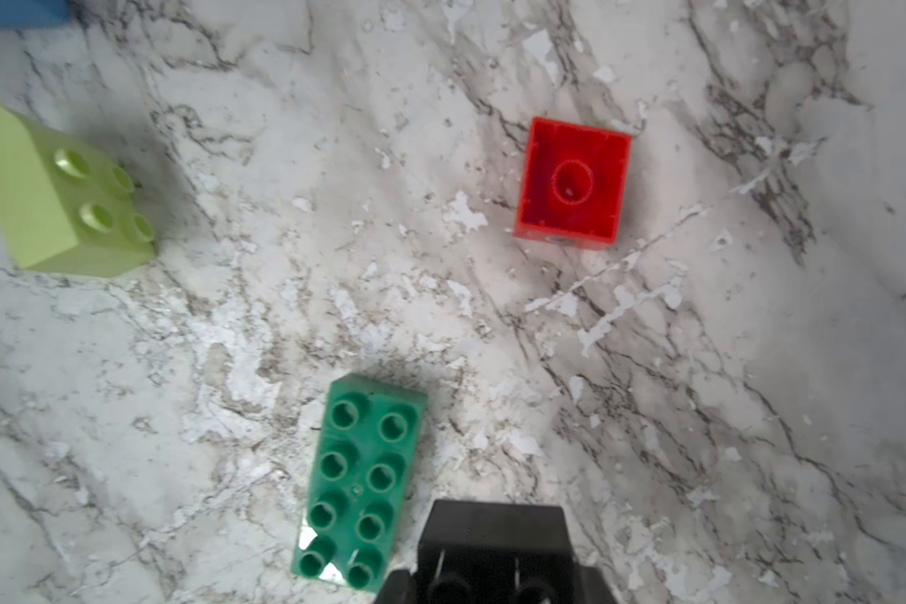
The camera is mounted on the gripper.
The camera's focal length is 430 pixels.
- What does the green brick at (373, 414) measure across? In millimeters, please. Number only.
= 31
- What's the span of the green brick at (373, 414) along its longest direction? In millimeters, please. Number only.
= 64
- Range to the green brick at (373, 414)? In millimeters, please. Number only.
= 141
